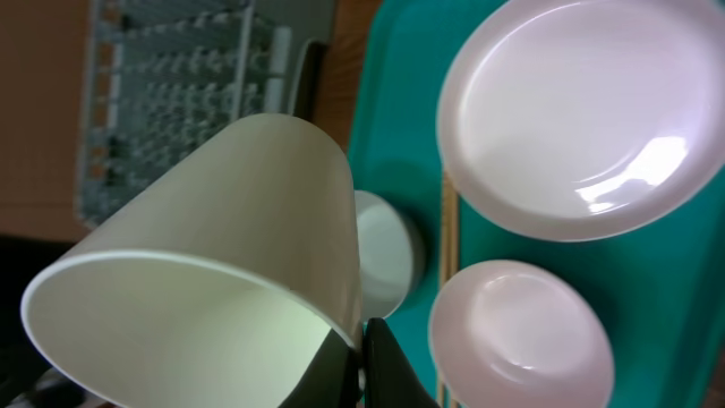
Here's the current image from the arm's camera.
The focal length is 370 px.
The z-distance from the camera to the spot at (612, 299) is 254 millimeters.
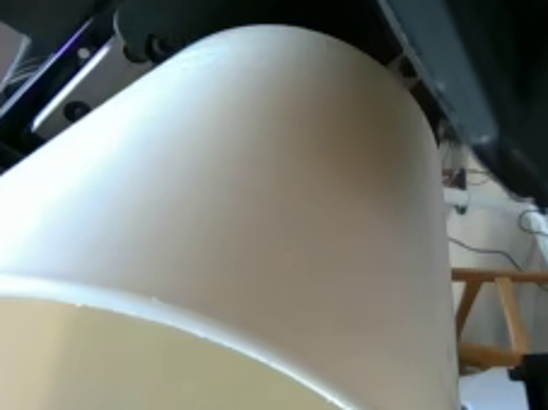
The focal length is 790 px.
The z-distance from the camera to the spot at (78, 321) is 132 millimeters.
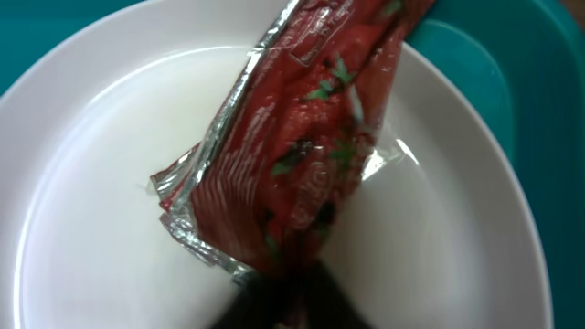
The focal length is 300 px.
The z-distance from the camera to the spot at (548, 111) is 88 millimeters.
